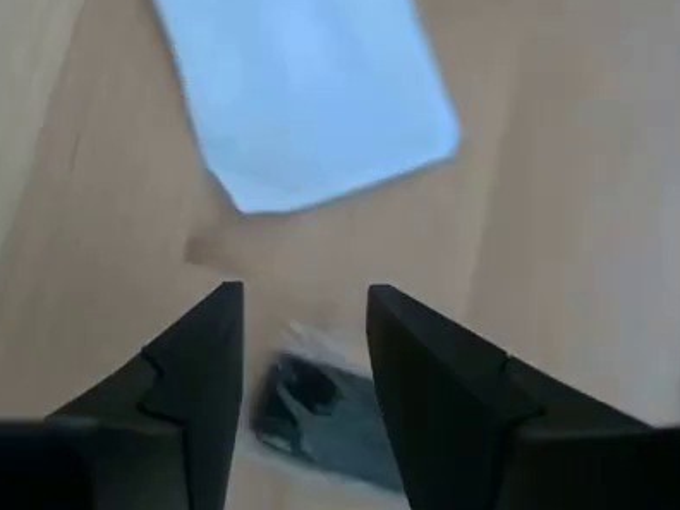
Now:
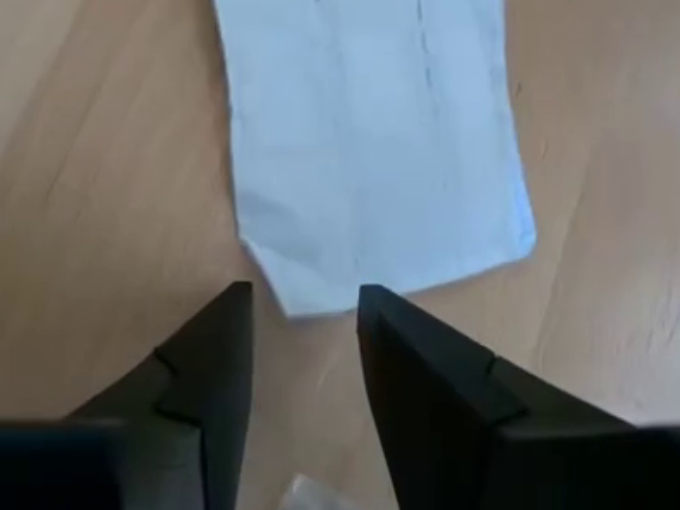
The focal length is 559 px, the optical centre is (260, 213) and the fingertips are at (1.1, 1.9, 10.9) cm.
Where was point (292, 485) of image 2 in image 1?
[288, 324]
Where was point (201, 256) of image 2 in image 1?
[184, 188]
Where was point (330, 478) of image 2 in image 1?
[318, 322]
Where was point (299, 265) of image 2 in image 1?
[256, 181]
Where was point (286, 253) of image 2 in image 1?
[245, 174]
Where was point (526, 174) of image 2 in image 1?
[445, 86]
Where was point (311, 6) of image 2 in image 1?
out of view
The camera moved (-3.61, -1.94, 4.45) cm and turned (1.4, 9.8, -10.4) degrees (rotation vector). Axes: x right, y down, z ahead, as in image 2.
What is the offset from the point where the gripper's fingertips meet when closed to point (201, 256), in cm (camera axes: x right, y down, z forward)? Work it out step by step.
Same point in image 1: (184, 188)
Lens distortion: small
Without the rotation = (184, 188) rotated by (-1.4, -9.8, 10.4) degrees = (89, 178)
Disparity in x = 89 - 201 = -112 px
Pixels from centre = 89 - 260 = -171 px
Depth = (focal length * move right - pixels from centre * move ahead) / disparity = (559 * (-3.61) - (-171) * 4.45) / (-112) = (-2017.99 - (-760.95)) / (-112) = -1257.04 / (-112) = 11.2 cm
Right of the camera = (x - centre x) * depth / focal length = (201 - 260) * 11.2 / 559 = -1.2 cm
Down from the camera = (y - centre y) * depth / focal length = (256 - 213) * 11.2 / 559 = 0.9 cm
Offset = (right, down, depth) - fingertips = (-1.2, 0.9, 11.2) - (1.1, 1.9, 10.9) = (-2.3, -1.0, 0.3) cm
Between the fingers? maybe
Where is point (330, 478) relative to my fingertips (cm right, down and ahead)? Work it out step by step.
Same point in image 1: (318, 322)
Lens distortion: small
Without the rotation = (318, 322) rotated by (-1.4, -9.8, 10.4) degrees = (201, 336)
Disparity in y = 336 - 478 = -142 px
Pixels from centre = 336 - 213 = 123 px
Depth = (focal length * move down - pixels from centre * move ahead) / disparity = (559 * (-1.94) - 123 * 4.45) / (-142) = (-1084.46 - 547.35) / (-142) = -1631.81 / (-142) = 11.5 cm
Right of the camera = (x - centre x) * depth / focal length = (330 - 260) * 11.5 / 559 = 1.4 cm
Down from the camera = (y - centre y) * depth / focal length = (478 - 213) * 11.5 / 559 = 5.5 cm
Offset = (right, down, depth) - fingertips = (1.4, 5.5, 11.5) - (1.1, 1.9, 10.9) = (0.3, 3.6, 0.6) cm
Between the fingers? no
